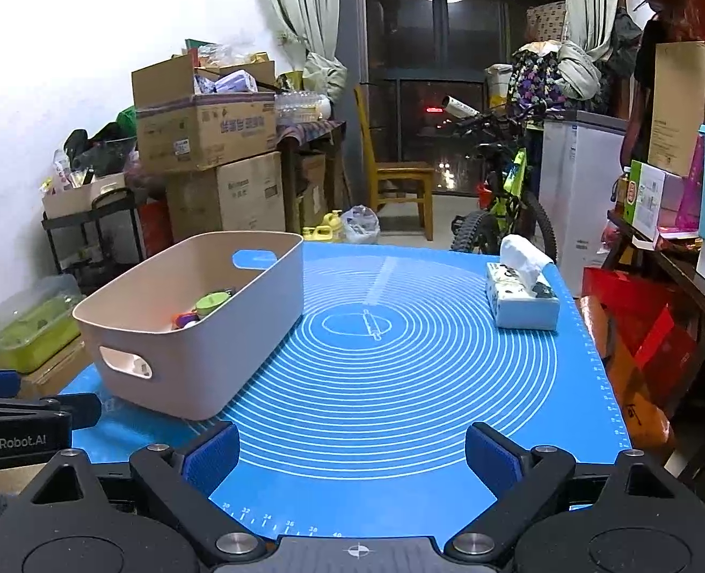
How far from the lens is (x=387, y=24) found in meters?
2.922

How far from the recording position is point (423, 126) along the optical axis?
3.261 m

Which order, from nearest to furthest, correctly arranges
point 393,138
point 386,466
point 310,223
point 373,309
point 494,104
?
1. point 386,466
2. point 373,309
3. point 310,223
4. point 494,104
5. point 393,138

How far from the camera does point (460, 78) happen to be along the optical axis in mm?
2992

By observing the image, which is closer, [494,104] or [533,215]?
[533,215]

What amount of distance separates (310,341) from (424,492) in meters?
0.280

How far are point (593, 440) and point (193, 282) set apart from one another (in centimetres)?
59.7

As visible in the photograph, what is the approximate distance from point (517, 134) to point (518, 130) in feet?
0.063

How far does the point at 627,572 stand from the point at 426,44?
3631mm

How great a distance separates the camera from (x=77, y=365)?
0.955 meters

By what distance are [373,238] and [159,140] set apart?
1319mm

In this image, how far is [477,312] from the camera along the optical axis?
59.2 cm

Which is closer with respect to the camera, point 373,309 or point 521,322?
point 521,322

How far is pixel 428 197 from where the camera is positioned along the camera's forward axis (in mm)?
2305

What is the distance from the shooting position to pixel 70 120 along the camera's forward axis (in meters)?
1.203

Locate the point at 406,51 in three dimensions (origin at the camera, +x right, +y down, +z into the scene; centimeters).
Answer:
(44.6, -202.3, 299.5)

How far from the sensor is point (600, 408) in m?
0.376

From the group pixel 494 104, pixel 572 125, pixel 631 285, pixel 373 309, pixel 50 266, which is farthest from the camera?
pixel 494 104

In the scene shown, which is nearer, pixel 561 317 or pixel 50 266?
pixel 561 317

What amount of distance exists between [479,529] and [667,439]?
0.911 metres

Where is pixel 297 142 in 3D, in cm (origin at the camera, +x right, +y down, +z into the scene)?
(-21.0, -56.1, 148.4)

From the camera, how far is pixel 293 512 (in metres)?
0.290

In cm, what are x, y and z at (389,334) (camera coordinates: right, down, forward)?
(5.0, 6.5, 54.5)
